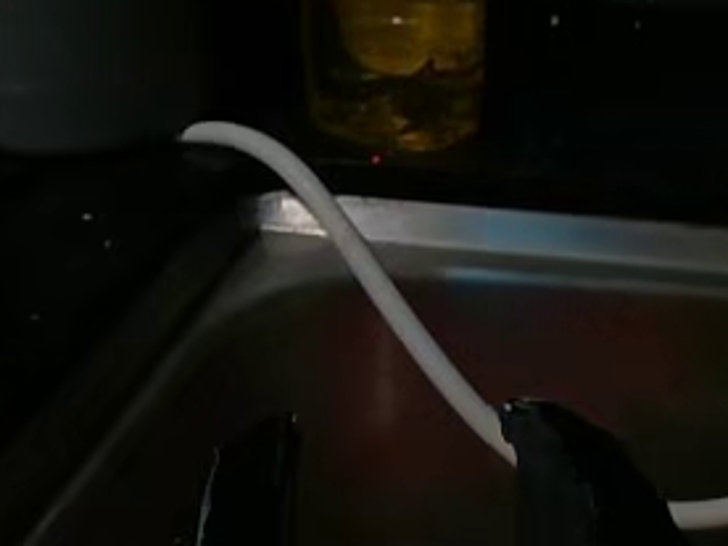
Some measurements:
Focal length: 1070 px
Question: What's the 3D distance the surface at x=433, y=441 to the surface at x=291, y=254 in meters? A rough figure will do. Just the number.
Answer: 0.10

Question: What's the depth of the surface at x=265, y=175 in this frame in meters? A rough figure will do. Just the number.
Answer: 0.46

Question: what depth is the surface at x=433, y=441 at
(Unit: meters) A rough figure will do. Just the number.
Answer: 0.44

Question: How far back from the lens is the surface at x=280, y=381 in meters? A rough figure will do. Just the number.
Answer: 0.42

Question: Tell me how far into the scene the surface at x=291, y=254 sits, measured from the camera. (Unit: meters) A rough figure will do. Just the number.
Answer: 0.44

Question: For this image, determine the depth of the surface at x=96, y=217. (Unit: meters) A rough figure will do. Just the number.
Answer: 0.41

